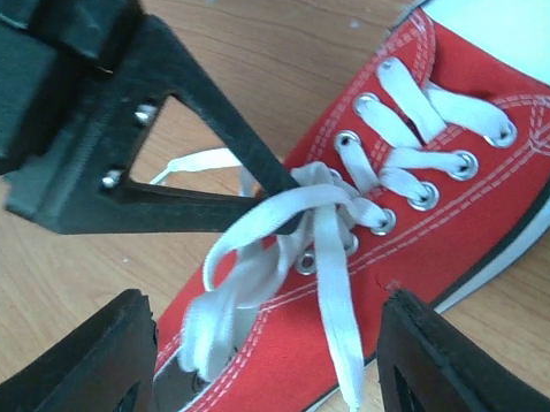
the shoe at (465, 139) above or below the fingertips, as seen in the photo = above
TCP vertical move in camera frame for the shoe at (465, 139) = up
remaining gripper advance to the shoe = 7 cm
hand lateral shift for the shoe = 7 cm right
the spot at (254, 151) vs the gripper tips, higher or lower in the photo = higher
